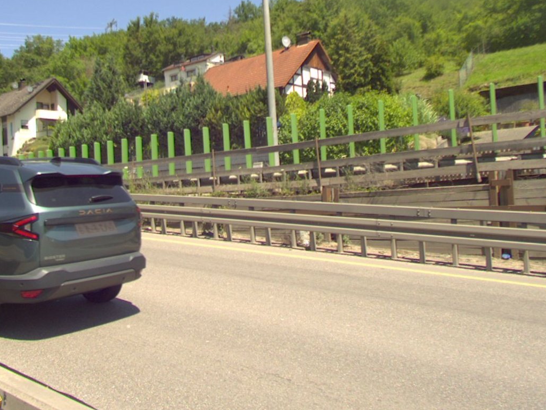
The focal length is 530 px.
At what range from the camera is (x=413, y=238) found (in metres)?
9.30

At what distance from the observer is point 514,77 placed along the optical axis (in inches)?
1627

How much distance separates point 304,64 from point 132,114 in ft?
52.3

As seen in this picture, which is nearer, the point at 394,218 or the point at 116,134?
the point at 394,218

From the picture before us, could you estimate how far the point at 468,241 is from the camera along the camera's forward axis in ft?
29.1

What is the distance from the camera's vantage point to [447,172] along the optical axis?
1018 cm

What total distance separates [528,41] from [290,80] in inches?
1028

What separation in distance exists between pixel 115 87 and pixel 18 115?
105 ft

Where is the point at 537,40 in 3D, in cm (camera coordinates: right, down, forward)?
(2267, -1403, 4971)

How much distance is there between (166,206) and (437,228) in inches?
250

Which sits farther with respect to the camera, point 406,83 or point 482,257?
point 406,83

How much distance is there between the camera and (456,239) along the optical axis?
900 cm

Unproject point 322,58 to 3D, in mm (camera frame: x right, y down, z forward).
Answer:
(3585, -10582, 40029)

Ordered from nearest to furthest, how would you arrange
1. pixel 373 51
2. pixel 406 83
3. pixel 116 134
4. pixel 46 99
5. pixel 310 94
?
pixel 116 134, pixel 373 51, pixel 310 94, pixel 406 83, pixel 46 99

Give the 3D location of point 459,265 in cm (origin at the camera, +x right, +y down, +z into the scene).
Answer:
(293, 91, 922)

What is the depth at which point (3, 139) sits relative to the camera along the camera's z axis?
60.4 m

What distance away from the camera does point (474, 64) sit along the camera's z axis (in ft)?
162

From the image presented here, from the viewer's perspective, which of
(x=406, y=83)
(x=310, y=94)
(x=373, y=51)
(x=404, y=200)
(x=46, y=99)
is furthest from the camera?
(x=46, y=99)

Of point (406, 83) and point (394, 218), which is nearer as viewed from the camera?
point (394, 218)

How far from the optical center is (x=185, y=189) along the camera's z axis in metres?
3.93

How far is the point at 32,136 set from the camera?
201 feet

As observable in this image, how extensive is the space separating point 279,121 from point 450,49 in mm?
37934

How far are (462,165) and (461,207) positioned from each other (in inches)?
37.0
